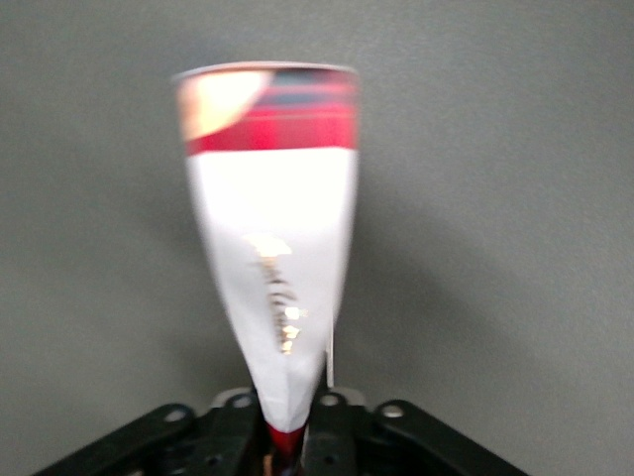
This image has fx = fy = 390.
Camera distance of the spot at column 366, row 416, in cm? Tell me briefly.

About 11.6 centimetres from the camera.

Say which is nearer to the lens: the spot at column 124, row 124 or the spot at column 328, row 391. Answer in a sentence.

The closer one is the spot at column 328, row 391.

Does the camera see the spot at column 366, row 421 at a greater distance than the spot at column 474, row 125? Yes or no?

No.

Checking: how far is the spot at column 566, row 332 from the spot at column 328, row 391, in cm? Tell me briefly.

Roughly 13.9 centimetres.

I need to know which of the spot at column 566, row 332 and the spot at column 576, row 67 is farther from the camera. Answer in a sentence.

My answer is the spot at column 566, row 332.

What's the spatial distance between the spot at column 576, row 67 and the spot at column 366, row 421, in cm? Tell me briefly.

approx 16.7 centimetres

